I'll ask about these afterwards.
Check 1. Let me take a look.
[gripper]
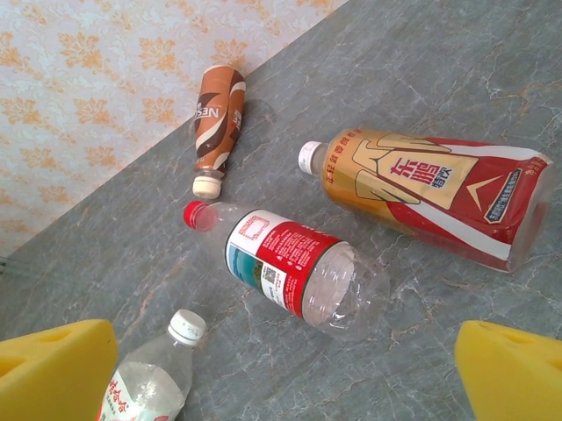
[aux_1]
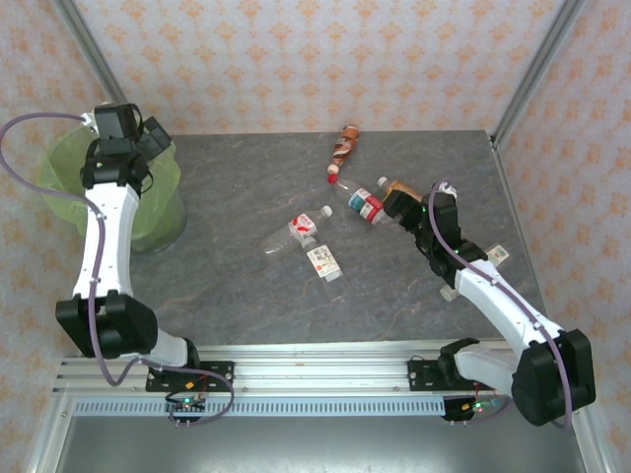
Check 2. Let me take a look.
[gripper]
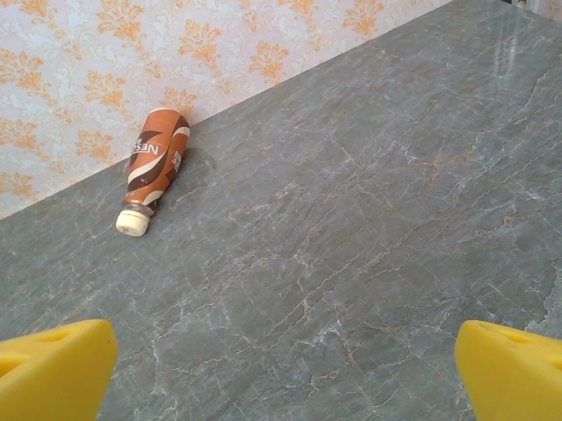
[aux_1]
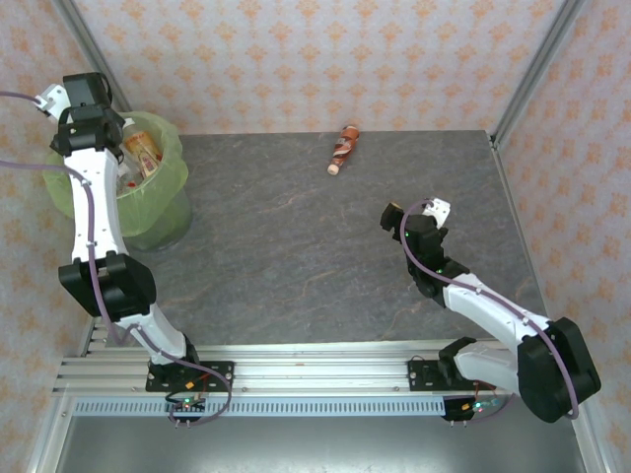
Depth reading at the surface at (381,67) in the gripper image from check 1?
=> 359 mm
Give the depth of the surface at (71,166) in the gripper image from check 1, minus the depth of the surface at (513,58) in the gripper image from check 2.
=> 225 mm
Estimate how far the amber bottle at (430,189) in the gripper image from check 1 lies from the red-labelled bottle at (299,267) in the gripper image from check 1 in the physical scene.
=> 102 mm
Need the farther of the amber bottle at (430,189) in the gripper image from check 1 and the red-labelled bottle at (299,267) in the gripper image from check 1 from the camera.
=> The red-labelled bottle
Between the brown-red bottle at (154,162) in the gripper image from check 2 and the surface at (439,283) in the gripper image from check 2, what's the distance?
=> 323 mm
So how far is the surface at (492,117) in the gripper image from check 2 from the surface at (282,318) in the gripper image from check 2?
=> 267 mm
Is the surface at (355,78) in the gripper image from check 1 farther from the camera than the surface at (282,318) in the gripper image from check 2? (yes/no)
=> Yes
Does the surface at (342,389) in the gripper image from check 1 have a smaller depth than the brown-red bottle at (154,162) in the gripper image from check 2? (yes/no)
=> Yes
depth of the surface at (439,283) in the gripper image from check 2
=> 243 mm
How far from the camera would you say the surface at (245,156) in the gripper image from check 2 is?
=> 418 mm
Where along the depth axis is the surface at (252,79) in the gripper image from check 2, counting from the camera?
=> 491 mm
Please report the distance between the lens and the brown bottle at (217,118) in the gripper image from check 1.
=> 406 mm
